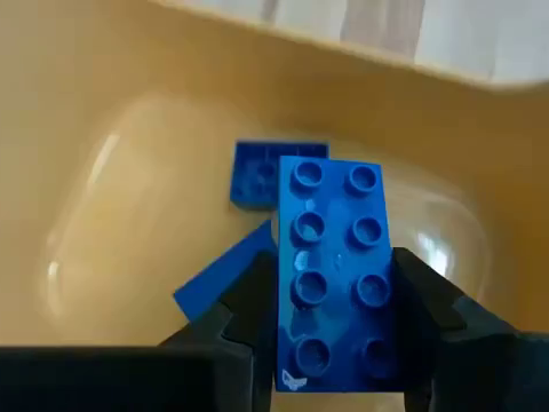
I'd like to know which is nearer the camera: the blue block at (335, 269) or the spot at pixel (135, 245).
blue block at (335, 269)
